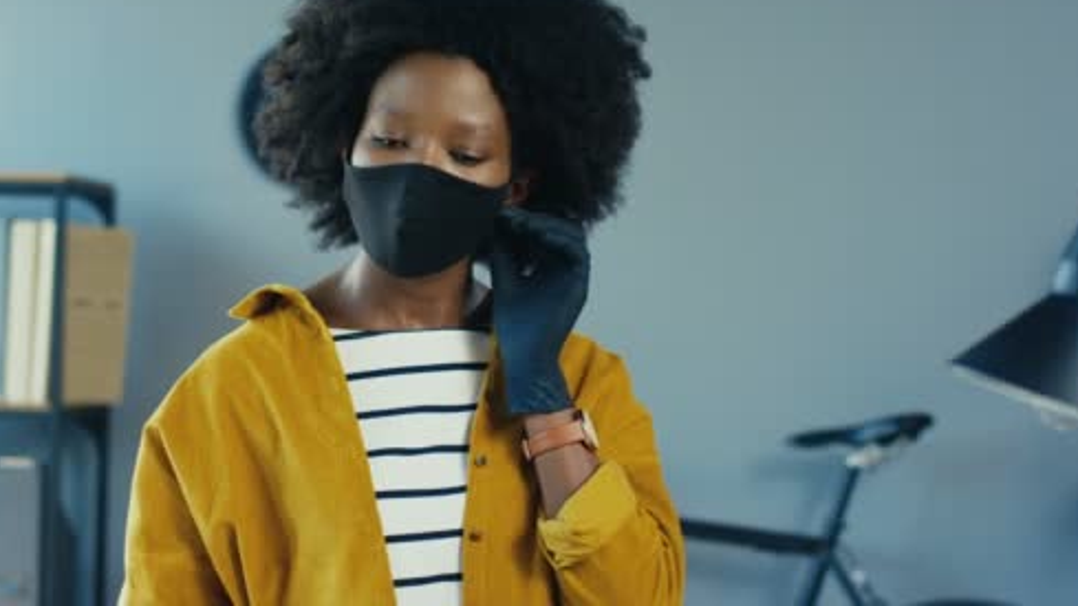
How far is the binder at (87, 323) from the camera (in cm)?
269.9
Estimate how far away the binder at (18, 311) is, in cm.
269.3
